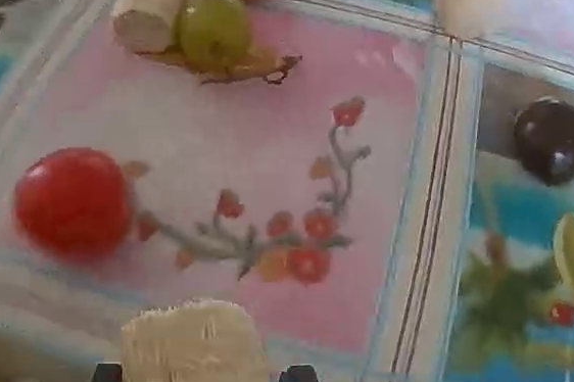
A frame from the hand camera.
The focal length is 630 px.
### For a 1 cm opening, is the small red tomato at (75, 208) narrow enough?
No

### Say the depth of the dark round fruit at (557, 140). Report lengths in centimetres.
16.8

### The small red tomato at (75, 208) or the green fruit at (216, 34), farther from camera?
green fruit

